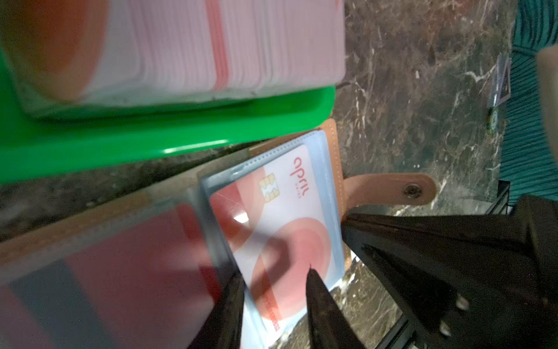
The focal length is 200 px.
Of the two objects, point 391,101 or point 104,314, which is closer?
point 104,314

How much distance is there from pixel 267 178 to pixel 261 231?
0.078 feet

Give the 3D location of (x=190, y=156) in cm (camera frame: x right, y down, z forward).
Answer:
(-3.5, -0.5, 8.1)

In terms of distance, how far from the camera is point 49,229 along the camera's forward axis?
61 mm

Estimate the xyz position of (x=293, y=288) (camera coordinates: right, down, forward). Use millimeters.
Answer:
(11, 62, 109)

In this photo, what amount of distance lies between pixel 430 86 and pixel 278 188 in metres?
0.189

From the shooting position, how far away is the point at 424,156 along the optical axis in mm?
195

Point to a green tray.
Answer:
(180, 138)

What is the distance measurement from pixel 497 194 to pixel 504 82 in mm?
209

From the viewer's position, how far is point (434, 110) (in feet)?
0.634

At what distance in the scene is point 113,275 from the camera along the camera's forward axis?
6.8 centimetres

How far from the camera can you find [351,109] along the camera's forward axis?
0.130 metres

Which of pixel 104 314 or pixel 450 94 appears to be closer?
pixel 104 314

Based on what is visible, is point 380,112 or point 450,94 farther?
point 450,94

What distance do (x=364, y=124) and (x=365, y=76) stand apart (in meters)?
0.030

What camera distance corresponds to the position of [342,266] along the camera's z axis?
0.129 meters

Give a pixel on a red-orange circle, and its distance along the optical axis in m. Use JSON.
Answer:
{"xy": [281, 230], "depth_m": 0.099}

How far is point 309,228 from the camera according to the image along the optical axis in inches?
4.27

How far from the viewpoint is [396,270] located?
11.2 centimetres
